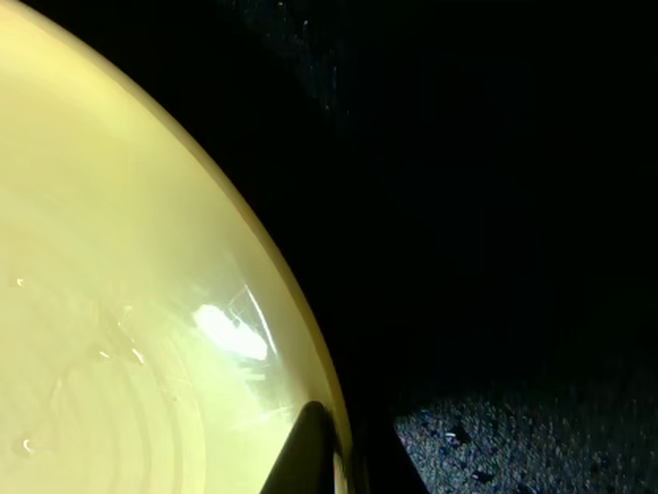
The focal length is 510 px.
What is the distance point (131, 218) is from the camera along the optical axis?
95mm

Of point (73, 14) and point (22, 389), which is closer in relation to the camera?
point (73, 14)

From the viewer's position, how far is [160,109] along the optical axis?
87 mm

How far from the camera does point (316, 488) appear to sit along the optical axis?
64mm

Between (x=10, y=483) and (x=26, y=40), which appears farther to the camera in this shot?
(x=10, y=483)

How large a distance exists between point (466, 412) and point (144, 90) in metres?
0.083

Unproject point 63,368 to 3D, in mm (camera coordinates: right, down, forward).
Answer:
(-56, 26, 107)

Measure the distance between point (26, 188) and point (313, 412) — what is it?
69mm

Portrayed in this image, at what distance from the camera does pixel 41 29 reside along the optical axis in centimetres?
8.6

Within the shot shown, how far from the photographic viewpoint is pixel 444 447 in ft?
0.330

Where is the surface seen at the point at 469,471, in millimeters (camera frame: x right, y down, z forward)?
(28, 45, 101)

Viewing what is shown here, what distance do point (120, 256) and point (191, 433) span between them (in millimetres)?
39

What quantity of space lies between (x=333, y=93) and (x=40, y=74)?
5.1 cm

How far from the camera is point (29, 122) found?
0.093 metres

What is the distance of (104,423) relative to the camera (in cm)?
10.8

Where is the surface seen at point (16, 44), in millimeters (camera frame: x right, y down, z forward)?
(-54, -35, 88)

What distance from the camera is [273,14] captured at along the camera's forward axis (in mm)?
84

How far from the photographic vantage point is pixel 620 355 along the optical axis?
9.0 centimetres

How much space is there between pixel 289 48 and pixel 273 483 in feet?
0.218

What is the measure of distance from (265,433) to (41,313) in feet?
0.172
